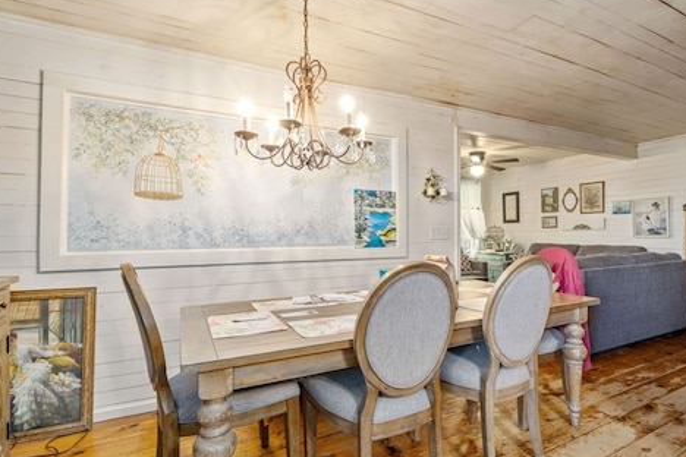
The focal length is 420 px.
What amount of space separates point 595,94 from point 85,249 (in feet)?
13.3

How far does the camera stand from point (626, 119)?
4181 millimetres

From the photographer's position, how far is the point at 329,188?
3325 millimetres

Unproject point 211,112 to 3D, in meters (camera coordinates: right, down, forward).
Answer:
(-0.87, -0.80, 2.97)

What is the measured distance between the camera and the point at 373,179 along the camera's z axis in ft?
11.4

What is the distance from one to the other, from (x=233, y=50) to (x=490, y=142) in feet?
11.9

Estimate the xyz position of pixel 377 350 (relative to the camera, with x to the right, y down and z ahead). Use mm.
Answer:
(132, 441, 1489)

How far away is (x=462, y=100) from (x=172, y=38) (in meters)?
2.36

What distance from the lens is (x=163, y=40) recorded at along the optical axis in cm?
276

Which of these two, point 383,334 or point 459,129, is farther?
point 459,129

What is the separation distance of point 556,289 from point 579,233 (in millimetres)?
3933

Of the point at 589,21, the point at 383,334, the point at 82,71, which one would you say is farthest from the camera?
the point at 82,71

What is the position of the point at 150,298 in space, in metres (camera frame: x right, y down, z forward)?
(-1.22, 0.45, 2.83)

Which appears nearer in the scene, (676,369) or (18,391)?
(18,391)

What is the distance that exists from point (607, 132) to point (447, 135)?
2.41 meters

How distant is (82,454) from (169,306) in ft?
2.92

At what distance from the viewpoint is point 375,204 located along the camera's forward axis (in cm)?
348

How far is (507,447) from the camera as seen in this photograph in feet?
6.84

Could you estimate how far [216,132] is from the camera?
2979 millimetres

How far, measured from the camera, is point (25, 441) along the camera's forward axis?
250 cm

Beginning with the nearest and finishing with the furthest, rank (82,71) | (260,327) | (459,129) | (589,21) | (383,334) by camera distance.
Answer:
(383,334), (260,327), (589,21), (82,71), (459,129)

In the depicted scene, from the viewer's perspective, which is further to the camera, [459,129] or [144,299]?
[459,129]

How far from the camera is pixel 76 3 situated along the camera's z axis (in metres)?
2.38
